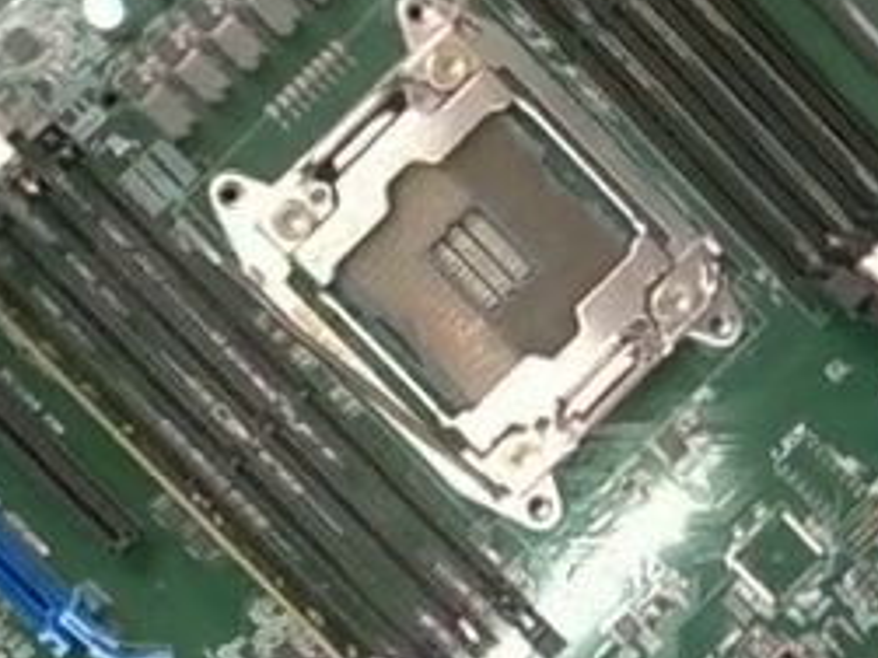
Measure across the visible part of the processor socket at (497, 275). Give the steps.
Actual size: about 8.3 cm
Edge pixels: (343, 121), (620, 398)
Size in the image = sqrt((620 - 343)^2 + (398 - 121)^2) = 392 px
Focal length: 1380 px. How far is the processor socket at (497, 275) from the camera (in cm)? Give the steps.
Distance from the camera = focal length * actual size / size in the image = 1380 * 8.3 / 392 = 29.2 cm
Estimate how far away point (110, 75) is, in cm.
29.1
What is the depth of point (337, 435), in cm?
28.9
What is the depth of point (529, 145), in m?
0.293
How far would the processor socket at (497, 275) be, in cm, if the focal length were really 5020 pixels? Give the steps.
Distance from the camera = focal length * actual size / size in the image = 5020 * 8.3 / 392 = 106.3 cm
